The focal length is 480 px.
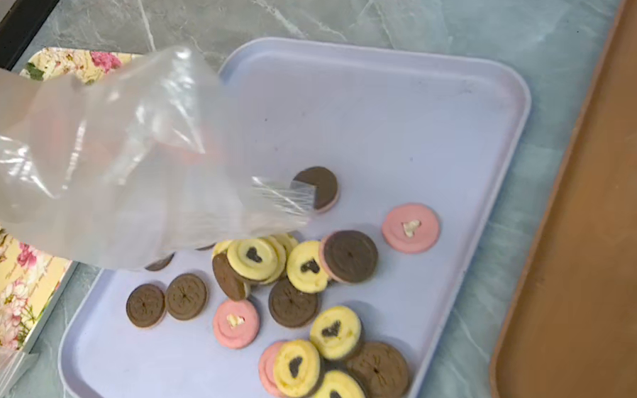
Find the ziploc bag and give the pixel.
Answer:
(92,171)

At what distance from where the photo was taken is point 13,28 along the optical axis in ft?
1.667

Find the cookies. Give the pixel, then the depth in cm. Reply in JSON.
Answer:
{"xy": [297, 310], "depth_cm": 30.2}

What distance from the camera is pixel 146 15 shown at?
1.641 feet

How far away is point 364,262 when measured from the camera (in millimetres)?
299

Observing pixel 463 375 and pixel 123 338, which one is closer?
pixel 463 375

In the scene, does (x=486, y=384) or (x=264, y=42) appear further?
(x=264, y=42)

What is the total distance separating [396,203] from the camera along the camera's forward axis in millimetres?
336

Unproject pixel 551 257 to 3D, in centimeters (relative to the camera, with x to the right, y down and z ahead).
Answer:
(11.6, 3.0, 30.5)

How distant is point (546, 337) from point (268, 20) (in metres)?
0.316

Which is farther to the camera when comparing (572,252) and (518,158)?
(518,158)

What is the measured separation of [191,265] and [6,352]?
6.03 inches

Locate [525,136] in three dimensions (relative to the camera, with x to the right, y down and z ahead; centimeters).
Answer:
(11.7, -3.5, 34.7)

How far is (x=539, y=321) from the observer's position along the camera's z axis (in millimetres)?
289

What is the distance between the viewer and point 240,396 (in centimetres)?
28.9

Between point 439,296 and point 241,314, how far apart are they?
11.5cm

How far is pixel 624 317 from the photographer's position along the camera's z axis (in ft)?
0.935

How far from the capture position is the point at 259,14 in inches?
18.02

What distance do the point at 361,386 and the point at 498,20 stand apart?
0.858 feet
